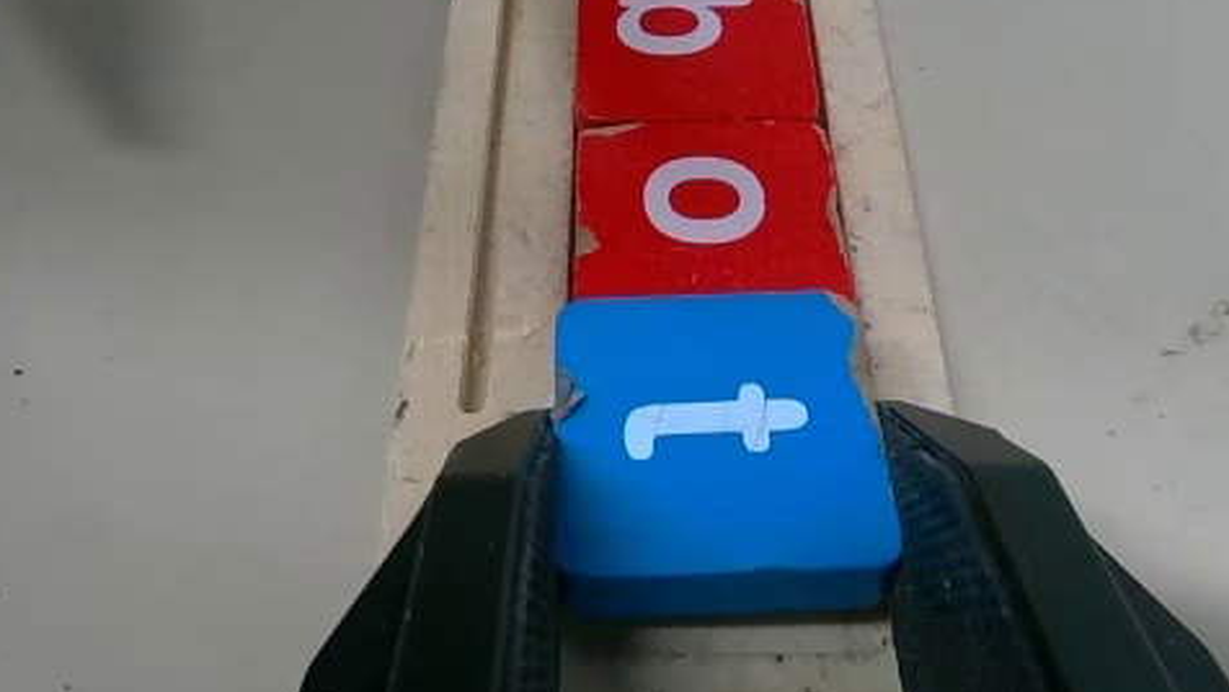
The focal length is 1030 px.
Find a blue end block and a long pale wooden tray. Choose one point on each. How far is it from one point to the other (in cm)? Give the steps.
Blue end block: at (724, 466), depth ≈ 9.0 cm
Long pale wooden tray: at (489, 285), depth ≈ 12.0 cm
Offset across the image ≈ 3.0 cm
Depth offset = 12.0 - 9.0 = 3.0 cm
Distance = √(offset across the image² + depth offset²) = √(3.0² + 3.0²) = 4.2 cm
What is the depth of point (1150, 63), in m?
0.151
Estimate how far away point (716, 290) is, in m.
0.112
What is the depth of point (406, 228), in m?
0.132
